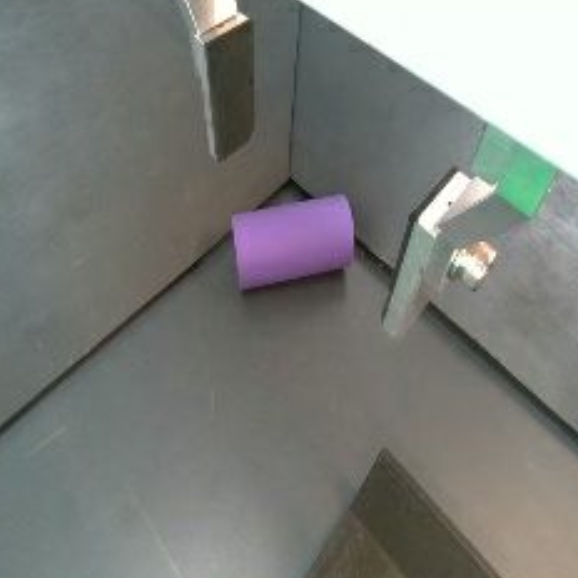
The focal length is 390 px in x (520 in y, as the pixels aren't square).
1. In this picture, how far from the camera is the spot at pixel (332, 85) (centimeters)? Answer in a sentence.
The spot at pixel (332, 85) is at a depth of 38.7 cm.
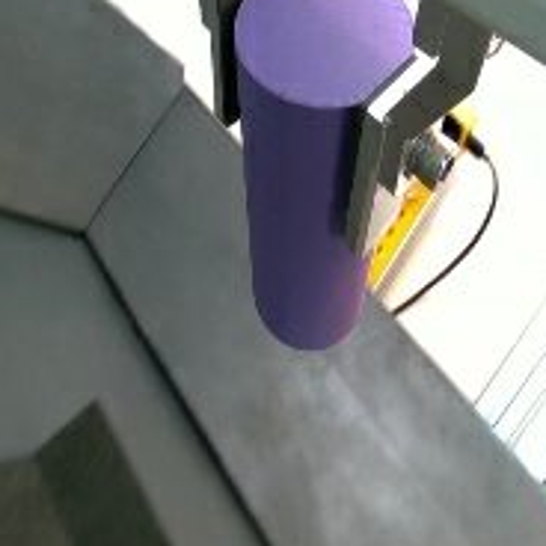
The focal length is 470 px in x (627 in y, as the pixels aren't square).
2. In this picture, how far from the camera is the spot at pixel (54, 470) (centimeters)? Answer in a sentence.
The spot at pixel (54, 470) is at a depth of 25.8 cm.
